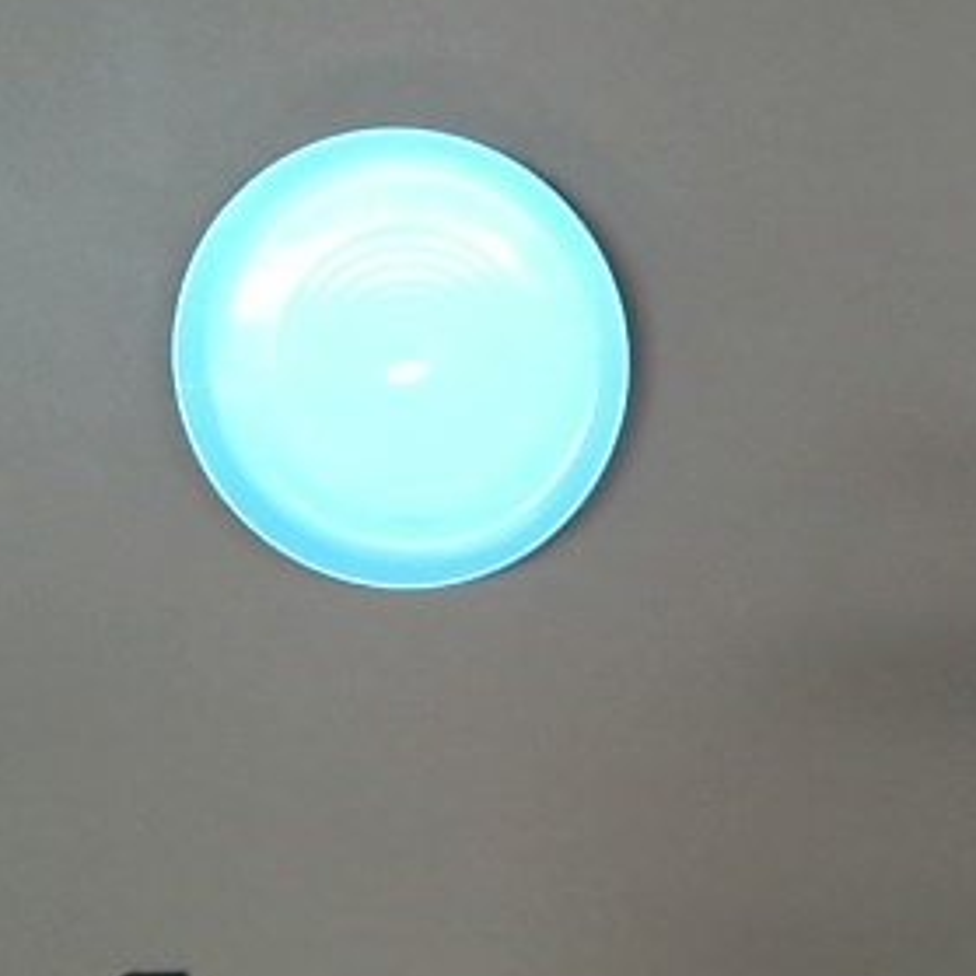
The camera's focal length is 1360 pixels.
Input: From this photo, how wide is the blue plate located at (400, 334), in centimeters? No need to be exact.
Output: 19
